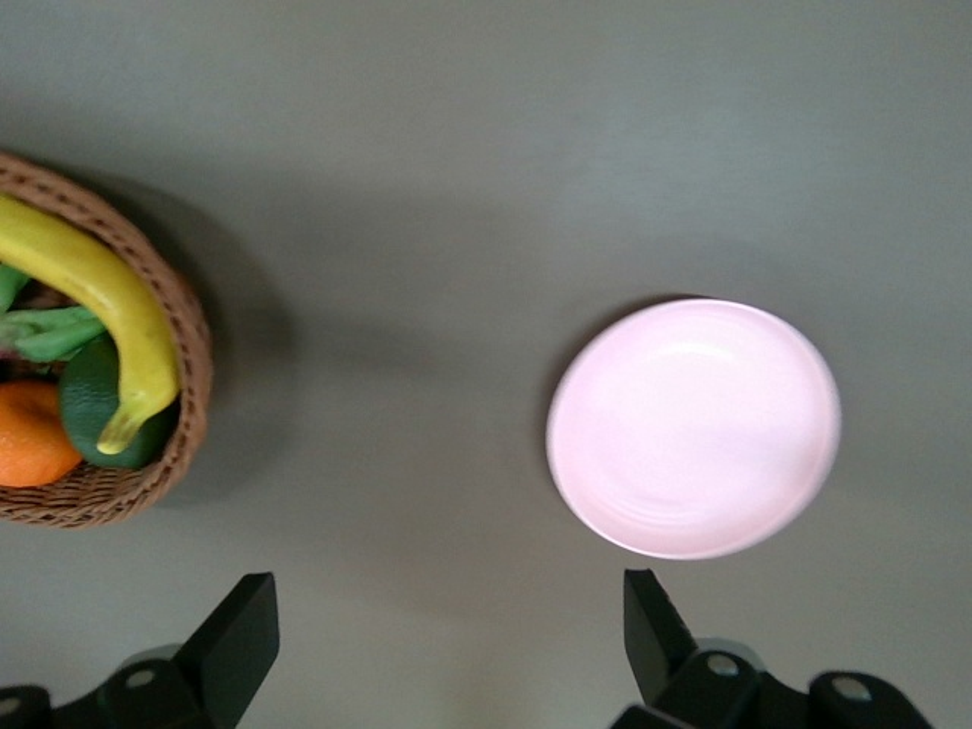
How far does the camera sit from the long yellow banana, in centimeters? Around 35.1 cm.
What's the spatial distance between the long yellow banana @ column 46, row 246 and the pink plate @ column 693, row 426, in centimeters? They're about 43.9 cm apart.
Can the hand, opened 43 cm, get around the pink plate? Yes
